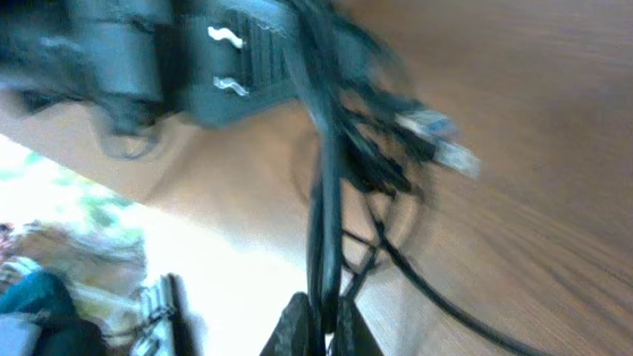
Looking through the camera, the point at (x=307, y=345) is about 6.8 cm away.
The point at (x=474, y=108) appears at a camera distance of 34.4 cm.
The additional distance from the camera to the point at (x=453, y=124), beyond the point at (x=555, y=246), is 11.5 cm.
Between the point at (x=559, y=248) and the point at (x=435, y=171), the one that comes first in depth is the point at (x=559, y=248).
The point at (x=560, y=69) sits 30.1 cm from the camera.
Straight-line distance, the point at (x=435, y=171) to the point at (x=560, y=69): 13.4 cm.
